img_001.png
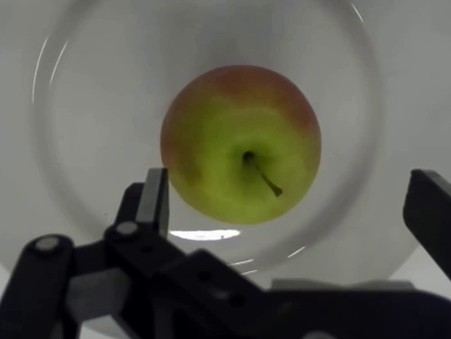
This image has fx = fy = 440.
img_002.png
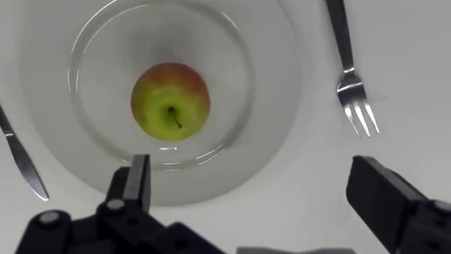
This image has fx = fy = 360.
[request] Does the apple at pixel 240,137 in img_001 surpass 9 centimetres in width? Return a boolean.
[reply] false
